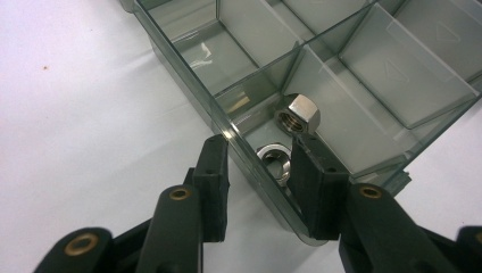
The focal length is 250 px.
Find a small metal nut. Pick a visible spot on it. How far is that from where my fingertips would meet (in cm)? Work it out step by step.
Where the fingertips would meet: at (261, 153), depth ≈ 11.4 cm
Small metal nut: at (297, 113), depth ≈ 11.8 cm
Forward = object depth − fingertip depth = 11.8 − 11.4 = 0.4 cm
Right of the fingertips ≈ 1.7 cm
Down from the fingertips ≈ -1.9 cm
Total distance = √(forward² + right² + down²) = √(0.4² + 1.7² + (-1.9)²) = 2.6 cm
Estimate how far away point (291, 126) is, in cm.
12.7
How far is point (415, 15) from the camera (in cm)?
15.1
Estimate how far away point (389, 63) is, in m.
0.13
